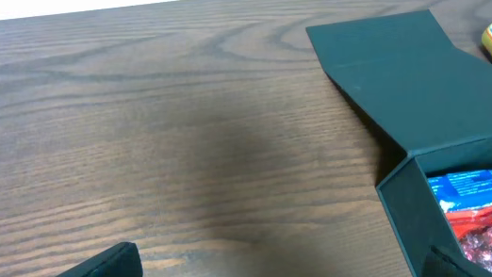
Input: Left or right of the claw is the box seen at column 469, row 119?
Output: Right
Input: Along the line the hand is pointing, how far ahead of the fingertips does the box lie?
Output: Roughly 20.4 cm
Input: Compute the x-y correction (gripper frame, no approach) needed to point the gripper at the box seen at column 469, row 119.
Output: Right: 18.3 cm, down: 2.8 cm
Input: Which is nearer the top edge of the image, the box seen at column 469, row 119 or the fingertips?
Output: The box seen at column 469, row 119
